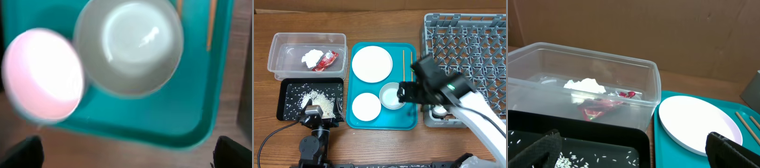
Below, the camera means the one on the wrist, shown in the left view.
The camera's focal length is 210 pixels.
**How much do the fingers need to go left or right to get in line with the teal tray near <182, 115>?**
right by 7.0 centimeters

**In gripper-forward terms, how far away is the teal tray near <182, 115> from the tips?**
15.1 centimeters

